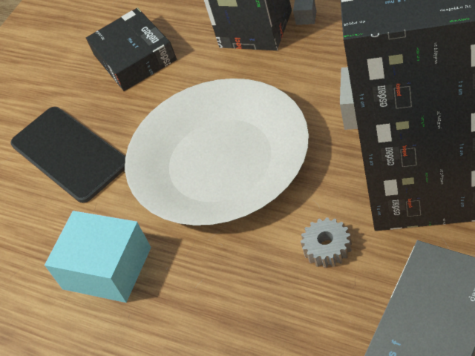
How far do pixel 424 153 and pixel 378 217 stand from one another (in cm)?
9.5

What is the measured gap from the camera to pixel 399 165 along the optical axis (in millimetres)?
700

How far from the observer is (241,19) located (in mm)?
927

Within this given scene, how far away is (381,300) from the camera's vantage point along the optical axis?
2.404ft

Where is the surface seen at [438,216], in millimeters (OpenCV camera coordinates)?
(180, 35, 756)

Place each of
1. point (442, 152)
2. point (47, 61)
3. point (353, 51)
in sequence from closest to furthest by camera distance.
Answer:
point (353, 51)
point (442, 152)
point (47, 61)

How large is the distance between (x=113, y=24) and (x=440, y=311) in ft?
1.82

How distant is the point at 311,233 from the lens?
773 mm

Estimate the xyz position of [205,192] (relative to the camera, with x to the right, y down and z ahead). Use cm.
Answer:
(-3.2, 1.4, 84.4)

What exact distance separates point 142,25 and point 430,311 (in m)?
0.52

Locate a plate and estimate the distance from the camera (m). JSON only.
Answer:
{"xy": [216, 151], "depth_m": 0.874}

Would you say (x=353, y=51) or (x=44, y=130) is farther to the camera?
(x=44, y=130)

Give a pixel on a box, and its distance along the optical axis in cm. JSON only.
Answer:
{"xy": [131, 49], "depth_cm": 96.2}

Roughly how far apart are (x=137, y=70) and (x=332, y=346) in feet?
1.33

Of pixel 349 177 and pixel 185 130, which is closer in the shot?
pixel 349 177

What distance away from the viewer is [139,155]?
2.869 feet

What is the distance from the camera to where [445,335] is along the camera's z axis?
1.982 feet

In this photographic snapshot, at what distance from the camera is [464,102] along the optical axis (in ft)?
2.10

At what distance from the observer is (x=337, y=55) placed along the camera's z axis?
0.93 metres
